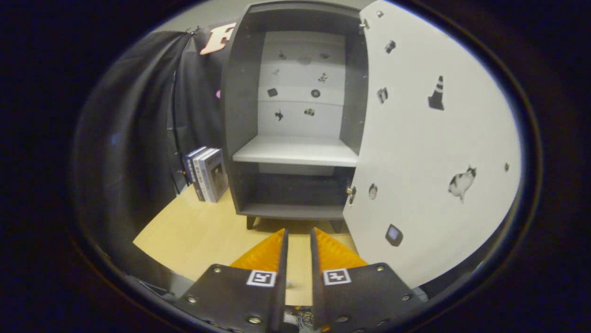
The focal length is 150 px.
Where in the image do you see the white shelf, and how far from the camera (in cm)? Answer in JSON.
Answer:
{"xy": [297, 152], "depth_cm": 41.8}

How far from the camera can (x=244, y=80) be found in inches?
14.68

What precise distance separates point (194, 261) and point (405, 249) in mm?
564

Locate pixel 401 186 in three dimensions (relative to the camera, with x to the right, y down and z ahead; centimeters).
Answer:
(16.8, 3.5, 20.0)

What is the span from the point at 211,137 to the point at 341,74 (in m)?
0.76

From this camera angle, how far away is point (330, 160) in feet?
1.23

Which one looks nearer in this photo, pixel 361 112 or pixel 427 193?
pixel 427 193

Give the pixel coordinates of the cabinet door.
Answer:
(433, 152)

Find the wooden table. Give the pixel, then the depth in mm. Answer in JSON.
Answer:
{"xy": [194, 236], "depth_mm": 423}

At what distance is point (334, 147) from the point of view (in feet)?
1.60

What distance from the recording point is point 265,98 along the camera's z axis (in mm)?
553

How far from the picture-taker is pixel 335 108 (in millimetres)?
565

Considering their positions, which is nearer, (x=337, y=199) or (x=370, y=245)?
(x=370, y=245)

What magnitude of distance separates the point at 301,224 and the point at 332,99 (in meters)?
0.57

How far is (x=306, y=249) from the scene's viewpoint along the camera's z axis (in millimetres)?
419

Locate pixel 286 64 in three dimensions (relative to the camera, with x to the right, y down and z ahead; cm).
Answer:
(-3.9, -47.3, 49.1)

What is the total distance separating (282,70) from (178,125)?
28.27 inches

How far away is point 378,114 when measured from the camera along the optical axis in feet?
0.88

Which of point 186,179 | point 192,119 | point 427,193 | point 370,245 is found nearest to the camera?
point 427,193

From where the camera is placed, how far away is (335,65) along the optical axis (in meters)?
0.48
